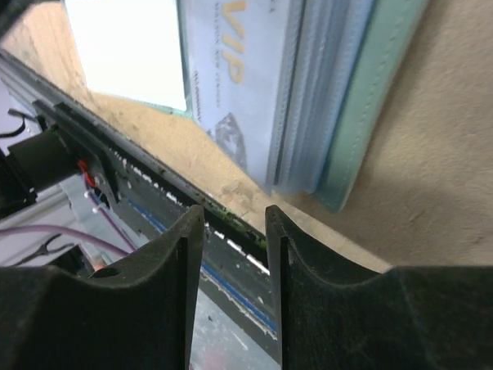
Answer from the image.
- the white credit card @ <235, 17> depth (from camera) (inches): 3.6
